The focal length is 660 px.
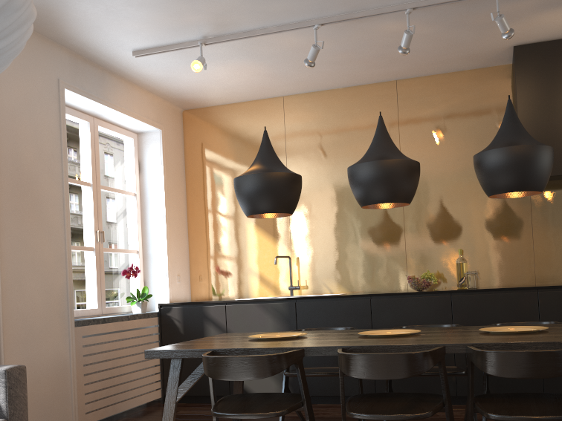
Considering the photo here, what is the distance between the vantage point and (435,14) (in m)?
4.61

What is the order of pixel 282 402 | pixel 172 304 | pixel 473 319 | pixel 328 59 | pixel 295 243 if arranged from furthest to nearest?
1. pixel 295 243
2. pixel 172 304
3. pixel 328 59
4. pixel 473 319
5. pixel 282 402

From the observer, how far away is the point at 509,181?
3387 millimetres

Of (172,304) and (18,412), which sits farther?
(172,304)

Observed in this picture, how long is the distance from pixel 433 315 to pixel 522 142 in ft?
6.62

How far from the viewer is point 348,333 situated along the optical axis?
397 centimetres

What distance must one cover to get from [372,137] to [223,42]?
1.81 metres

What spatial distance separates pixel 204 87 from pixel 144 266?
172 centimetres

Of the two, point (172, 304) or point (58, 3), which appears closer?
point (58, 3)

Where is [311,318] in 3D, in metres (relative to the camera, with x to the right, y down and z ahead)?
(0.25, 0.89, 5.34)

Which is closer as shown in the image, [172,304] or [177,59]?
[177,59]

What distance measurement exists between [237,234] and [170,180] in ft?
2.67

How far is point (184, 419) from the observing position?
4.96 metres

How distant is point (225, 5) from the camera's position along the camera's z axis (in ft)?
14.2

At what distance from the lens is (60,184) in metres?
4.70

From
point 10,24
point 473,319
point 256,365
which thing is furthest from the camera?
point 473,319

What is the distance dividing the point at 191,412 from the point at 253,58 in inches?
113

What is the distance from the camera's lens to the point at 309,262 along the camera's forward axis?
6123 millimetres

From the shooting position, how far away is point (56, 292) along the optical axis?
453 centimetres

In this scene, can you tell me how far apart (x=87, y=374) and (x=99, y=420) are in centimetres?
51

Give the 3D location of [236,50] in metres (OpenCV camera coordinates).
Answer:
(-0.34, -1.20, 5.12)

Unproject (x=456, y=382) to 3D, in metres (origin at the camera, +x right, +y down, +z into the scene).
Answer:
(1.35, 1.33, 4.96)

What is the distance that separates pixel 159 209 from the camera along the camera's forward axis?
241 inches
